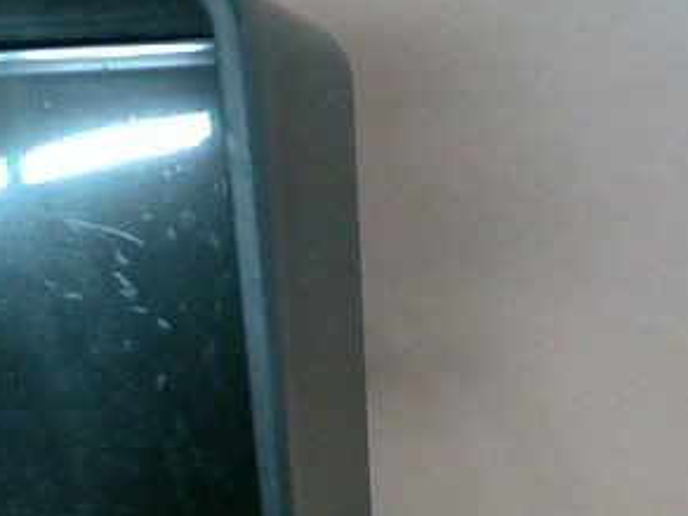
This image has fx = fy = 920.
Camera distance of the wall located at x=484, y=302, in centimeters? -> Around 28.2 centimeters.
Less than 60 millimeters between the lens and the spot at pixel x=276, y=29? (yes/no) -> No.
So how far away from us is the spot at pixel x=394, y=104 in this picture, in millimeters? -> Around 268 millimeters.
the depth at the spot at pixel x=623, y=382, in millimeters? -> Around 282 millimeters.
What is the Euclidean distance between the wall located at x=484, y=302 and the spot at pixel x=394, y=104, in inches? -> Around 2.6 inches.
